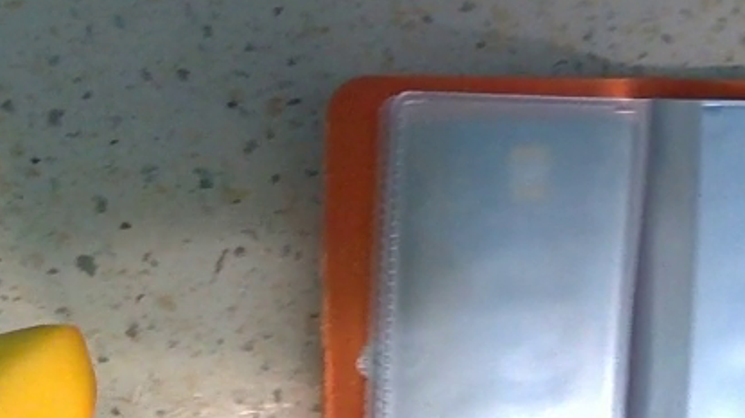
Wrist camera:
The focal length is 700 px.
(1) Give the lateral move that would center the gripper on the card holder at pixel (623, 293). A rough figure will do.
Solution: 4 cm to the right, roughly.
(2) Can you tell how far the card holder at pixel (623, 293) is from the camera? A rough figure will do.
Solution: Around 15 cm.
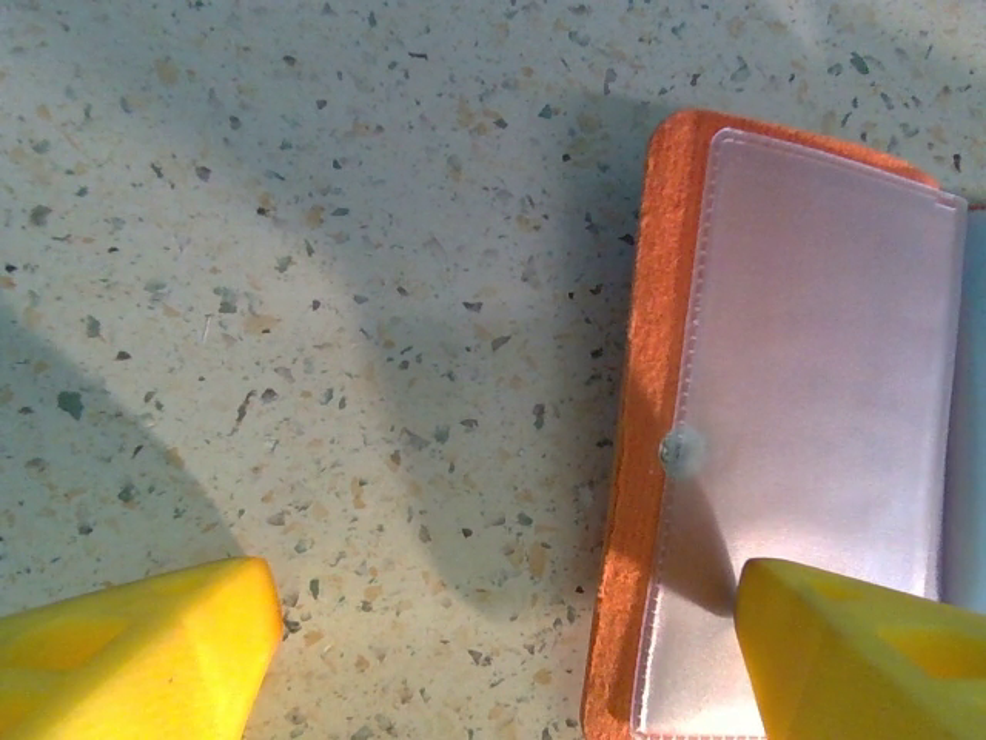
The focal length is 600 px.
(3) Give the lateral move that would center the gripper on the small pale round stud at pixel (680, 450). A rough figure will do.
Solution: 3 cm to the right, roughly.
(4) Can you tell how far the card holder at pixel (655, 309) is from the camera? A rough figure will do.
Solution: Around 10 cm.
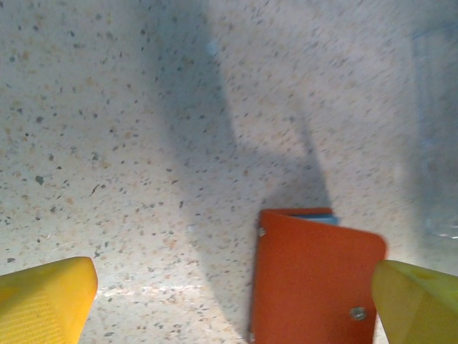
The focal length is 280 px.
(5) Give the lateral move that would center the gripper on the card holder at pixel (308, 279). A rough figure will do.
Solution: 5 cm to the right, roughly.
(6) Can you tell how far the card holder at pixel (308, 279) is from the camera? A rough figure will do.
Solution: Around 17 cm.
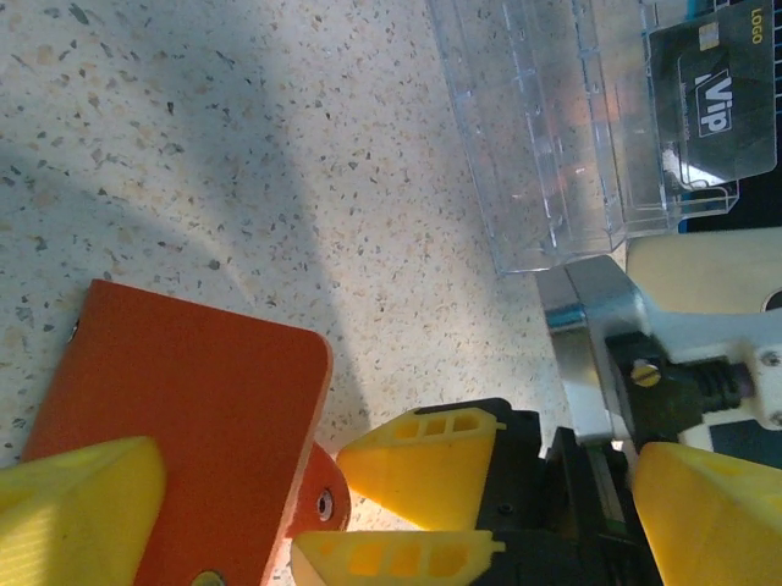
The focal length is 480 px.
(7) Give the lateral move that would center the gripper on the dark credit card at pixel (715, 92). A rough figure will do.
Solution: 16 cm to the right, roughly.
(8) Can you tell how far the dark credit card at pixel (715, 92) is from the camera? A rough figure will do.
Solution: Around 24 cm.
